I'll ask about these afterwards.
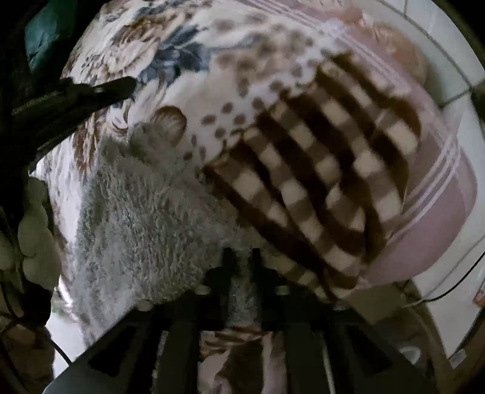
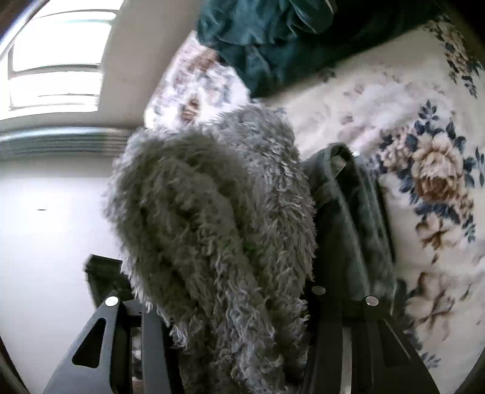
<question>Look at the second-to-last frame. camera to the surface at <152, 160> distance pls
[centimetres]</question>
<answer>16.0 cm</answer>
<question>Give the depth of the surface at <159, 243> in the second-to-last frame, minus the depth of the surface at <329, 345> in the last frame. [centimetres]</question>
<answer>10.0 cm</answer>
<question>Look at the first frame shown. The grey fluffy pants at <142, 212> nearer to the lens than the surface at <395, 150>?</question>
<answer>no</answer>
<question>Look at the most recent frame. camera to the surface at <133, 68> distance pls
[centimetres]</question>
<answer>91.5 cm</answer>
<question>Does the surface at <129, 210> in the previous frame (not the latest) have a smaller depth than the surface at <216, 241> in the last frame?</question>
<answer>no</answer>
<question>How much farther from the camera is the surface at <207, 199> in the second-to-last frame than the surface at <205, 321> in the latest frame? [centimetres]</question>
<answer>10.1 cm</answer>
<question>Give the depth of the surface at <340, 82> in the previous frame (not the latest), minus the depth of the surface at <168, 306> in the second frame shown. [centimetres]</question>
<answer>5.6 cm</answer>
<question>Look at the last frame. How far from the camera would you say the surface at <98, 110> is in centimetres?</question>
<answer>113.3 cm</answer>
